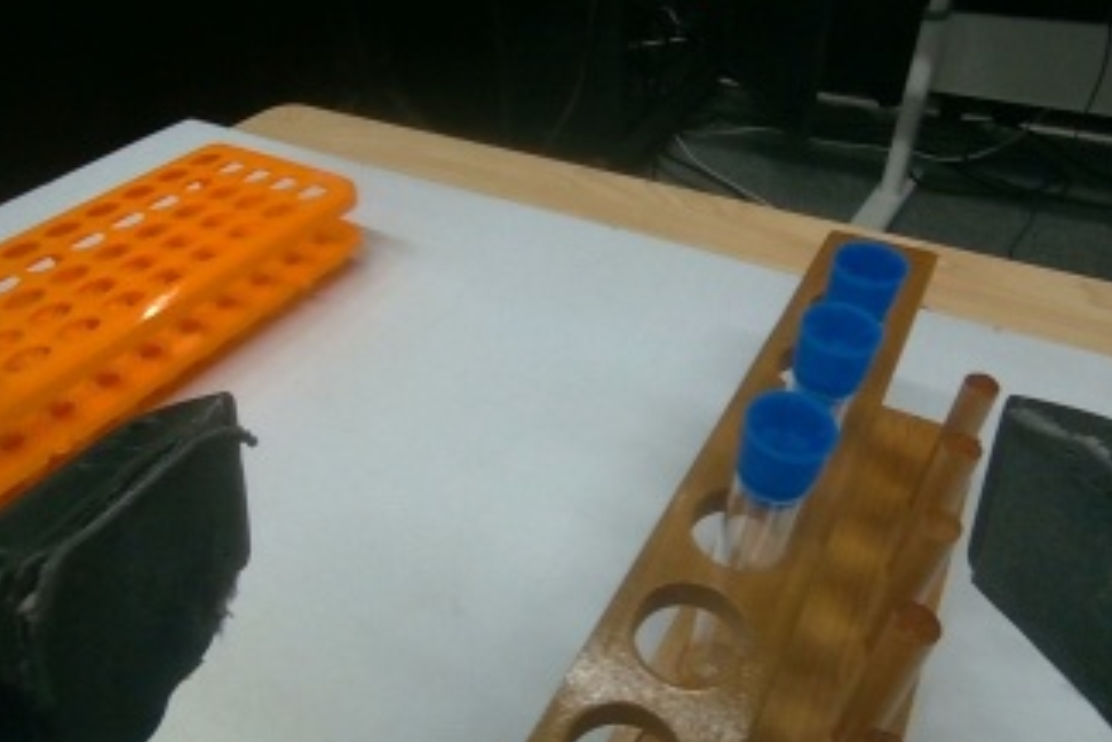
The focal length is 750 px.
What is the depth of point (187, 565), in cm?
6.9
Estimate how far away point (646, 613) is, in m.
0.157
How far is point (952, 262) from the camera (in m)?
0.416
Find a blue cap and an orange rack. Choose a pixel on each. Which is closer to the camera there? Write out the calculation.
Blue cap: pixel (787, 441), depth ≈ 13.7 cm
Orange rack: pixel (53, 328), depth ≈ 31.3 cm
Compare the depths: 13.7 < 31.3
Answer: blue cap
